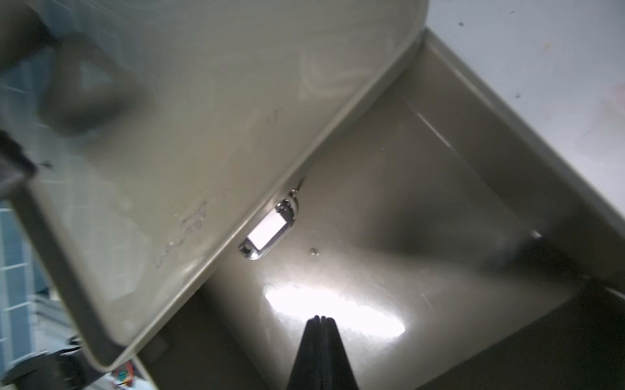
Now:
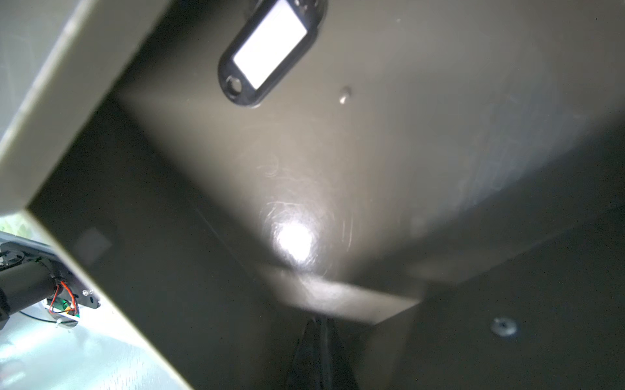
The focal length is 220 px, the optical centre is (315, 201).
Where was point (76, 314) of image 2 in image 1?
[132, 385]
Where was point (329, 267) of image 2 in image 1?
hidden
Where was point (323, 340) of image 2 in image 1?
on the gripper
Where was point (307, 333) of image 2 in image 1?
on the gripper
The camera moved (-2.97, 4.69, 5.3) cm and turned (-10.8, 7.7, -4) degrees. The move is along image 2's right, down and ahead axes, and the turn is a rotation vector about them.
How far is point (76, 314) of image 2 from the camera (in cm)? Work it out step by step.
In image 1: (132, 385)
Lens distortion: small, but non-square pixels can throw off triangulation
Depth by eye ≈ 36.6 cm
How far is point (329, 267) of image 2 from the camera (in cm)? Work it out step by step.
In image 1: hidden, so can't triangulate
Depth by eye ≈ 11.8 cm
